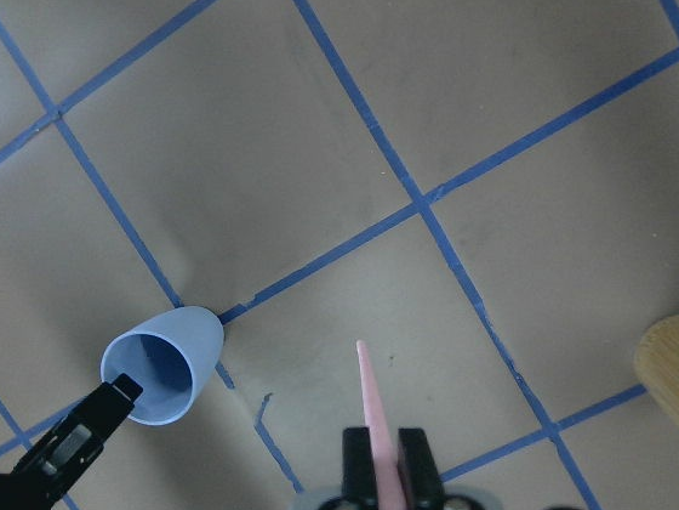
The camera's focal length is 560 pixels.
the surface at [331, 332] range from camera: 20.4 in
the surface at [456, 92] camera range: 18.0 in
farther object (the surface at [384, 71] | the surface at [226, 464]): The surface at [226, 464]
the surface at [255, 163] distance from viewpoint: 19.5 in
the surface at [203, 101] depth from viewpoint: 19.3 in
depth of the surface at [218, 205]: 20.0 in
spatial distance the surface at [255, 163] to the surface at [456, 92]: 7.1 in
